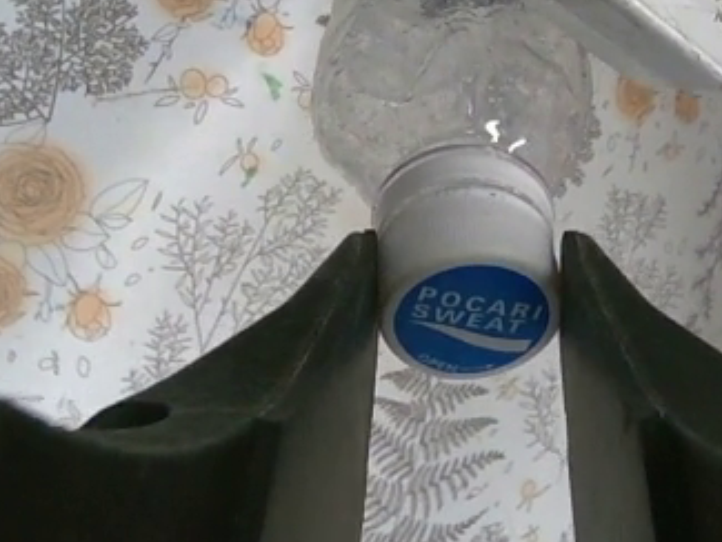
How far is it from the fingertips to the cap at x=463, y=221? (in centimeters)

1.3

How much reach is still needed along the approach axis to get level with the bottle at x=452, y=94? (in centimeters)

3.1

